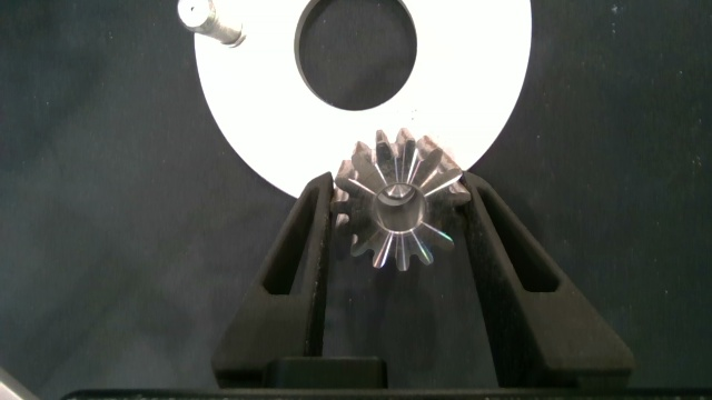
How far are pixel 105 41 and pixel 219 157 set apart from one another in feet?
0.24

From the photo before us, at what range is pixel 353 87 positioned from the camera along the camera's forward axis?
15.7 centimetres

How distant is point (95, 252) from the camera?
0.19 m

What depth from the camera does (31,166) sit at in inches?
7.36

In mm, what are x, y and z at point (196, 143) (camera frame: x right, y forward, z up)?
(-79, 173, 27)

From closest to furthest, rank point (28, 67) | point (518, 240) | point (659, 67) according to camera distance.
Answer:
point (518, 240), point (659, 67), point (28, 67)

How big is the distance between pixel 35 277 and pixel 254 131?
16.1cm

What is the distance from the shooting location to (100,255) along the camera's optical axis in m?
0.19

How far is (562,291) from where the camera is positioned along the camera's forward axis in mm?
75

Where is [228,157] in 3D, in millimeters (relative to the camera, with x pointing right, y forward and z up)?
(-63, 172, 21)

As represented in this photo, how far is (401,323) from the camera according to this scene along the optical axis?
0.592 ft

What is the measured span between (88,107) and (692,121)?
10.59 inches

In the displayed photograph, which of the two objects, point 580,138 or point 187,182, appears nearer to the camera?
point 580,138

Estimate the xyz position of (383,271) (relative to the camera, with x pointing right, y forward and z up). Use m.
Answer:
(0.011, 0.176, -0.035)

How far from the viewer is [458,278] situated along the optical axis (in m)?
0.17

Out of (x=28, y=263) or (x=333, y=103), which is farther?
(x=28, y=263)

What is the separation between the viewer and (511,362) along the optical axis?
78 millimetres

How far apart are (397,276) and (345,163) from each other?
0.262 ft

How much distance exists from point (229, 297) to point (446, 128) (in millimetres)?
138

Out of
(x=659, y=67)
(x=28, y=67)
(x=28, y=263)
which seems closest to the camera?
(x=659, y=67)

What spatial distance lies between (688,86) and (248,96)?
0.18 m

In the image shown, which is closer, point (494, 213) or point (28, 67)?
point (494, 213)

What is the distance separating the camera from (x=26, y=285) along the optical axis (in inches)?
8.05
